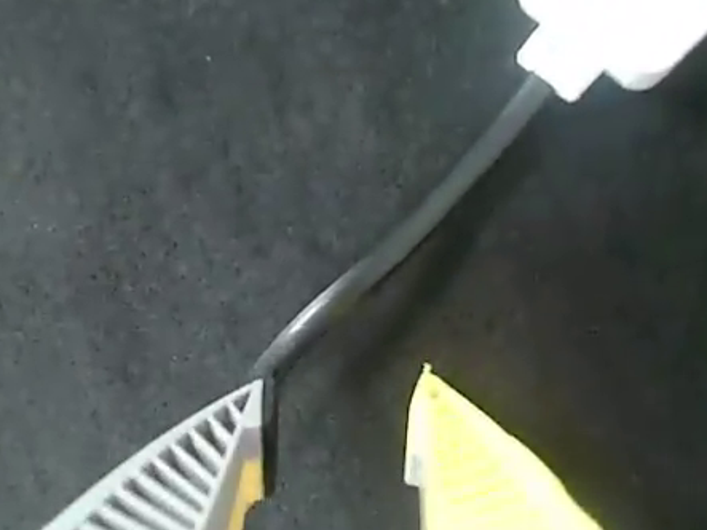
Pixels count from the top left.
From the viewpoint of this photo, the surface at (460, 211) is 11.5 cm away.
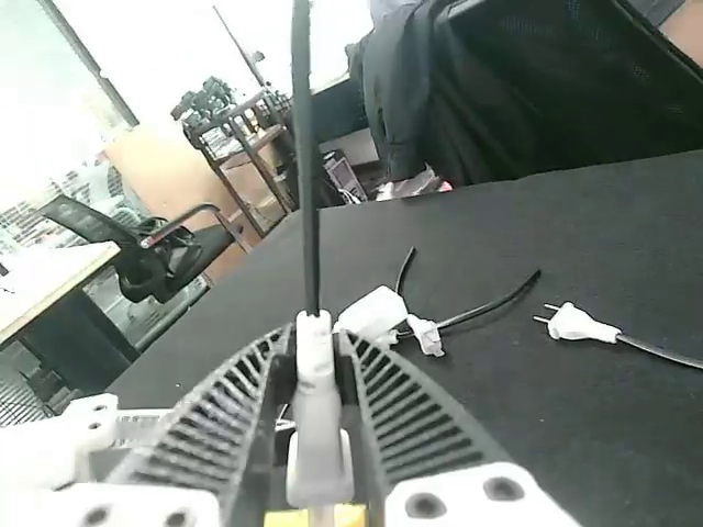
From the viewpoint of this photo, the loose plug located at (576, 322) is 33.1 cm away.
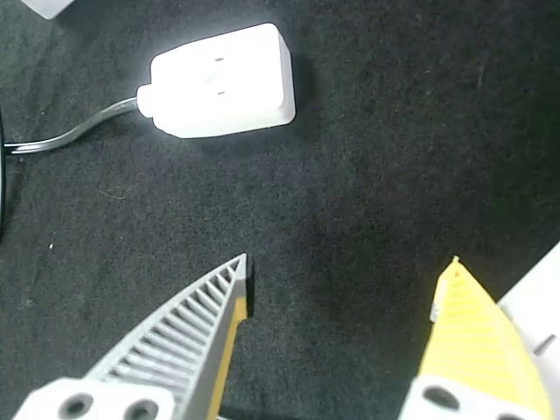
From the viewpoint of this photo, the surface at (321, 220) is 12.2 cm away.
